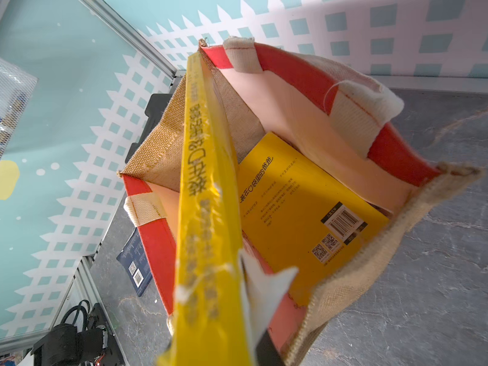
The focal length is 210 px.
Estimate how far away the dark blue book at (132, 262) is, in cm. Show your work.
Real span ≈ 15.1 cm
Endpoints: (126, 242), (142, 293)
Span in pixels = √((142 - 126)² + (293 - 242)²) = 53 px
Distance = focal length · real span / span in pixels = 210 · 15.1 / 53 = 59.8 cm
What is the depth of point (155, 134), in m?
0.247
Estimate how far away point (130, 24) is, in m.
0.632
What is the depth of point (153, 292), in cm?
51.0
